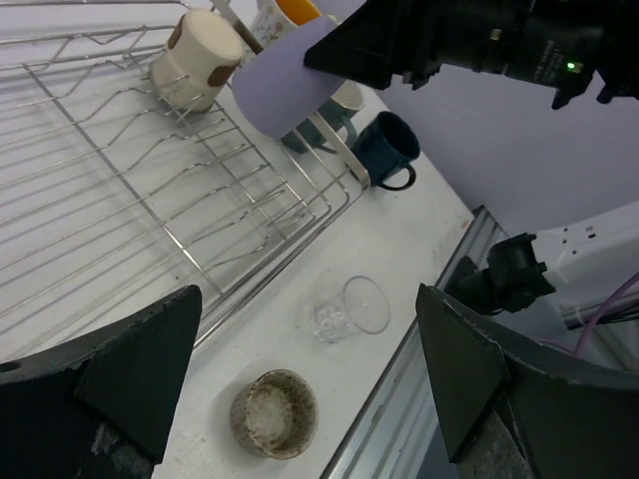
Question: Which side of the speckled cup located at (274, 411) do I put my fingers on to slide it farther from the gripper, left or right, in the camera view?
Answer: right

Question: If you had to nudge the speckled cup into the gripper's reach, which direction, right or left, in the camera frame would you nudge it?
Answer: right

